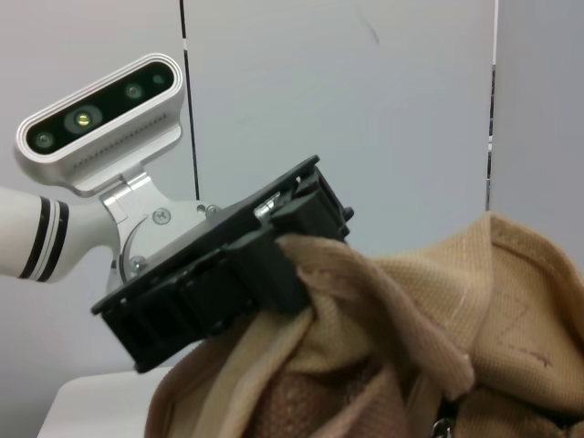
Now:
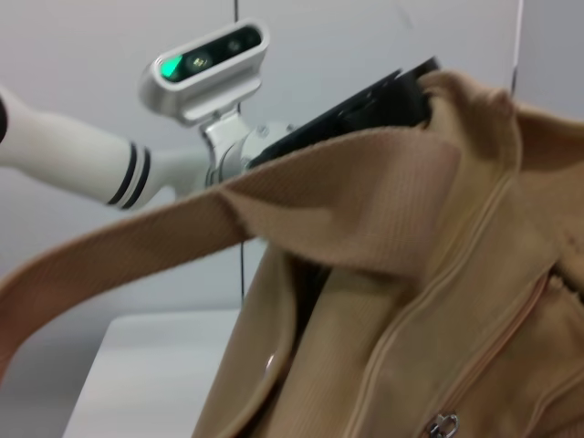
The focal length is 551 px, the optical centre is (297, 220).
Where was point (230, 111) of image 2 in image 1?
[140, 174]
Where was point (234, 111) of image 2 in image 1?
[145, 174]
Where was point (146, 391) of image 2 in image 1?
out of view
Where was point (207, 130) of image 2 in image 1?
[106, 203]
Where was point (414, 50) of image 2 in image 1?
[383, 66]
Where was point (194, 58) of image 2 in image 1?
[77, 116]
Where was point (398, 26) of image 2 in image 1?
[364, 41]
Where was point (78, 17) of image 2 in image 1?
[7, 49]
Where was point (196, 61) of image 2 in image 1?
[80, 119]
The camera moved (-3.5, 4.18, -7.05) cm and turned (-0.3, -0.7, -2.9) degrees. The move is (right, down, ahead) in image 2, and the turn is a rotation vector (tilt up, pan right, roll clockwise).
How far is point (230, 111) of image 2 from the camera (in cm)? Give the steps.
Same point in image 1: (140, 174)
Lens distortion: small
With the camera's turn undone = (140, 174) rotated by (0.3, 0.7, 2.9) degrees = (150, 164)
Disparity in x = 150 − 230 = -80 px
Pixels from centre = 150 − 297 = -147 px
Depth = (focal length × move right − pixels from centre × move ahead) ÷ disparity = (551 × (-3.5) − (-147) × (-7.05)) ÷ (-80) = (-1928.5 − 1036.35) ÷ (-80) = -2964.85 ÷ (-80) = 37.1 cm
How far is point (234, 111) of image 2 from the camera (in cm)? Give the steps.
Same point in image 1: (145, 174)
Lens distortion: small
With the camera's turn undone = (145, 174) rotated by (0.3, 0.7, 2.9) degrees = (155, 164)
Disparity in x = 155 − 234 = -79 px
Pixels from centre = 155 − 297 = -142 px
Depth = (focal length × move right − pixels from centre × move ahead) ÷ disparity = (551 × (-3.5) − (-142) × (-7.05)) ÷ (-79) = (-1928.5 − 1001.1) ÷ (-79) = -2929.6 ÷ (-79) = 37.1 cm
